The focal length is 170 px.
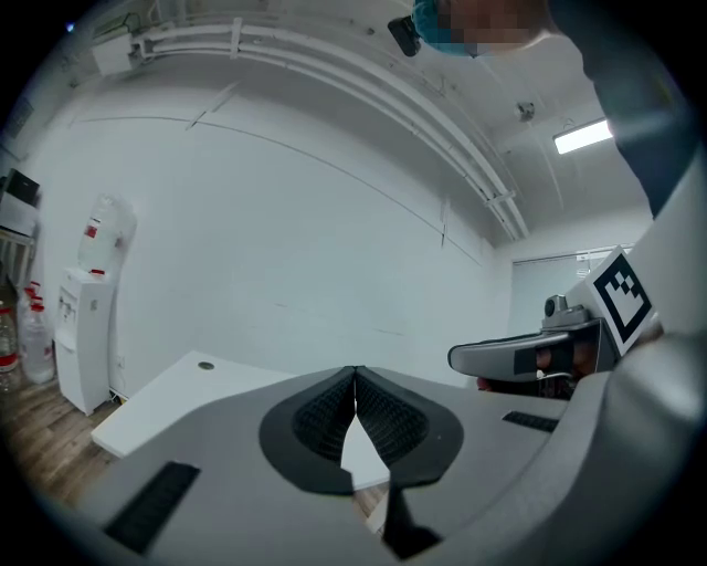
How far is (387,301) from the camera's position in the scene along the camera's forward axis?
1.25 meters

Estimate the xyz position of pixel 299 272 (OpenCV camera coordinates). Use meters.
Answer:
(-0.333, -0.072, 1.001)

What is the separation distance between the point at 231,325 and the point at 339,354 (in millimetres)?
697

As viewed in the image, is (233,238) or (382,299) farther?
(382,299)

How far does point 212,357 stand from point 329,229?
989mm

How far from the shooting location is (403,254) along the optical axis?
135.0 centimetres

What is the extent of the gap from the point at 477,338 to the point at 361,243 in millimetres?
1957

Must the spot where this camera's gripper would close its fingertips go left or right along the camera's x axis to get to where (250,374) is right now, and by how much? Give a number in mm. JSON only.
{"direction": "left", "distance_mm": 457}

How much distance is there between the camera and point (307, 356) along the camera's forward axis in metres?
0.98

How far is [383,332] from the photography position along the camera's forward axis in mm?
1224

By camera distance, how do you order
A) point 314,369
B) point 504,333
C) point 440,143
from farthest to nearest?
1. point 504,333
2. point 440,143
3. point 314,369

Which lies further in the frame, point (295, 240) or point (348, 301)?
point (348, 301)

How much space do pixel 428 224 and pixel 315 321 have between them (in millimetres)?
1362

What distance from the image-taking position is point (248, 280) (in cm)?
87.5

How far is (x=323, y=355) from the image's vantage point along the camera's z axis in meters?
1.02

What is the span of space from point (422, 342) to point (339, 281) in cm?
93.3

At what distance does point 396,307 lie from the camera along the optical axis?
1.28m

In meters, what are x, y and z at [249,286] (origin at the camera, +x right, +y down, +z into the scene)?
(-0.607, 0.016, 0.875)

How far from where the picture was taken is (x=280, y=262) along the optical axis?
0.96 m

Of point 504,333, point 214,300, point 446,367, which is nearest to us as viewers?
point 214,300

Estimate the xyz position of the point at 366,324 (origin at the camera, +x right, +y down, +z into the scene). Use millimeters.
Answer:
(87, 288, 1166)

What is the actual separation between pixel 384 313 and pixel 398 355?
37.9cm

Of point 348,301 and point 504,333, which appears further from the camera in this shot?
point 504,333

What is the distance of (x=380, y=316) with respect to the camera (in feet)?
4.00

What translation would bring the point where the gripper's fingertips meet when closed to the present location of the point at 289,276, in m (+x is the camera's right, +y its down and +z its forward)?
(-0.396, -0.097, 0.865)

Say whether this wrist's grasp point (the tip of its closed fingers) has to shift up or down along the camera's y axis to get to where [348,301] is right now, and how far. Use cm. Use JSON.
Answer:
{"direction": "down", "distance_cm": 6.3}

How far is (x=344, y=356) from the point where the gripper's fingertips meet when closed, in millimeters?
1069
